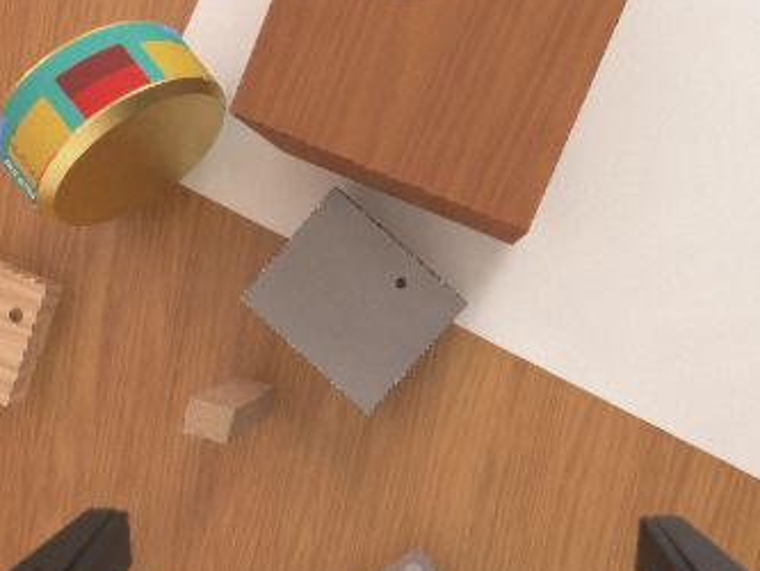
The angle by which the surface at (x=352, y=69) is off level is 0 deg.
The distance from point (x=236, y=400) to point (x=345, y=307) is 5.8 centimetres.
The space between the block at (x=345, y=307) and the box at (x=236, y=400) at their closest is 2.3 centimetres.
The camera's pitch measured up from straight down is 7 deg.
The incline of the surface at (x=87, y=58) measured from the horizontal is 24 deg.
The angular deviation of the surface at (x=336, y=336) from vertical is 90 deg.
